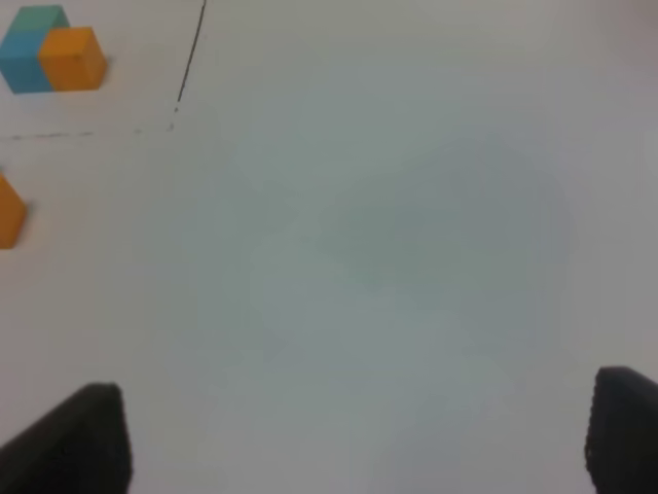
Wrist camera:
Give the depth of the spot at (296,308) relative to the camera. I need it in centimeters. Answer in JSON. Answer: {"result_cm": 42}
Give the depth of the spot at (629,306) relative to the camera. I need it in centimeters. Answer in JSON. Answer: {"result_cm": 41}
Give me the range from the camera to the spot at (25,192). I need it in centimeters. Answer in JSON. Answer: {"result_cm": 49}
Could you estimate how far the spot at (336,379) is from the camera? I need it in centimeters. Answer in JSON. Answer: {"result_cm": 38}
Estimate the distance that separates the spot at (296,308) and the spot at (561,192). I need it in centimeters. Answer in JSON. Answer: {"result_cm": 22}
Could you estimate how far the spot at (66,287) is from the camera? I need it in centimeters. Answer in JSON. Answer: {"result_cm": 43}
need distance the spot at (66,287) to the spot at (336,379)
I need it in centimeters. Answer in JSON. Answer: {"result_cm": 20}
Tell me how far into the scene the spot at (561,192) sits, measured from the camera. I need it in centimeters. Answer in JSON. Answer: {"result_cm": 48}
